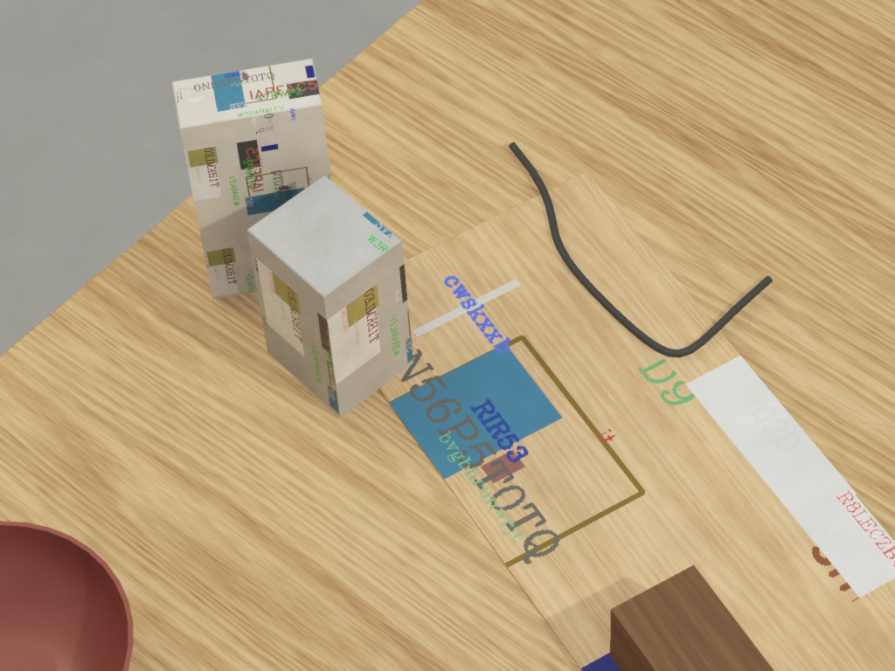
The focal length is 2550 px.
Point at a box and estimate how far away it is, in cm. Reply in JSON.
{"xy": [248, 156], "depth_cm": 158.9}
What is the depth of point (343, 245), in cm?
155.0
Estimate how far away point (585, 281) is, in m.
1.680
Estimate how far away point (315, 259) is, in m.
1.545
